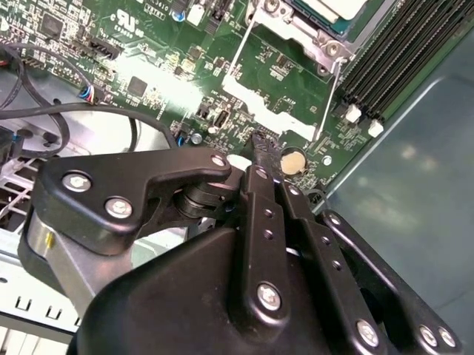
The width of the chip near (x=52, y=26) is 1.2 centimeters.
